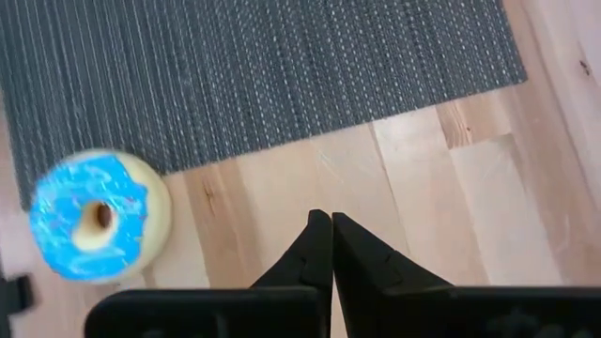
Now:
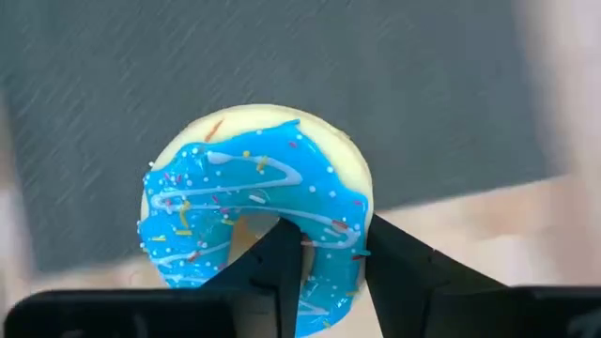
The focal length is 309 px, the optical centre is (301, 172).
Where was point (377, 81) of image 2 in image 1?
[327, 16]
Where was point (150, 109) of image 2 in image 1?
[126, 54]
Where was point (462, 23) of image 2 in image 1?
out of view
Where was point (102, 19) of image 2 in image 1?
out of view
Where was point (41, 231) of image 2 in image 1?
[29, 167]
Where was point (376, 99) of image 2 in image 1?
[327, 32]
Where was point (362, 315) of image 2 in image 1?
hidden
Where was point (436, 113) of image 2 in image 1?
[384, 40]
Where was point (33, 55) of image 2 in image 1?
[25, 14]
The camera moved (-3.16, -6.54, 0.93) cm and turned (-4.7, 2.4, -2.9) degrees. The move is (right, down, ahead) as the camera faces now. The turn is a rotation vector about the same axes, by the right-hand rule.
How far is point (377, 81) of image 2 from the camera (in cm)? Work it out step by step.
In image 1: (327, 16)
Lens distortion: small
Without the rotation = (327, 16) rotated by (4.7, -2.4, 2.9) degrees = (324, -15)
Parallax in y = -15 - 81 = -96 px
Pixels from centre = -15 - 172 = -187 px
Depth = (focal length * move down - pixels from centre * move ahead) / parallax = (309 * (-6.54) - (-187) * 0.93) / (-96) = (-2020.86 - (-173.91)) / (-96) = -1846.95 / (-96) = 19.2 cm
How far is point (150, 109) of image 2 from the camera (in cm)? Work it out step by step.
In image 1: (126, 54)
Lens distortion: small
Without the rotation = (126, 54) rotated by (4.7, -2.4, 2.9) degrees = (109, 11)
Parallax in y = 11 - 109 = -98 px
Pixels from centre = 11 - 172 = -161 px
Depth = (focal length * move down - pixels from centre * move ahead) / parallax = (309 * (-6.54) - (-161) * 0.93) / (-98) = (-2020.86 - (-149.73)) / (-98) = -1871.13 / (-98) = 19.1 cm
